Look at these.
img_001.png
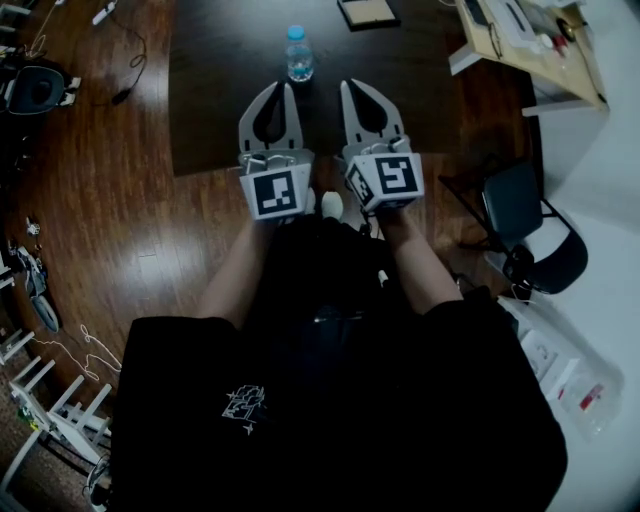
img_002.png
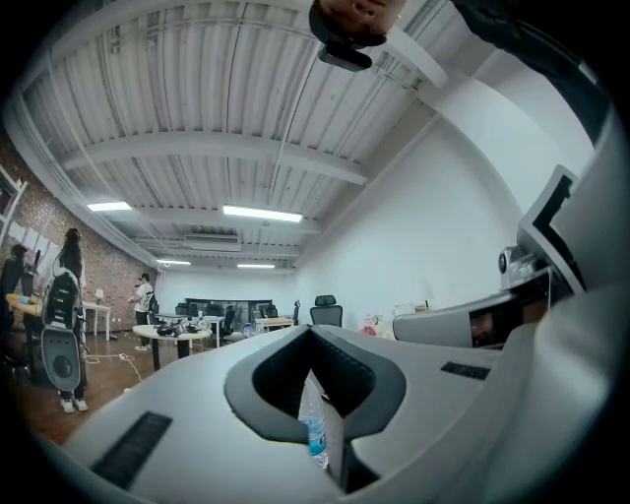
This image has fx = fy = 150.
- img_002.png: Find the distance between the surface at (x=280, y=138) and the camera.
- ~1.66 meters
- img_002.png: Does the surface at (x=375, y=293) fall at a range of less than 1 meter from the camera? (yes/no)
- no
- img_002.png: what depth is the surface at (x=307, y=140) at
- ~1.73 meters
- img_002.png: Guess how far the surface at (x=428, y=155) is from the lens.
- ~1.29 meters
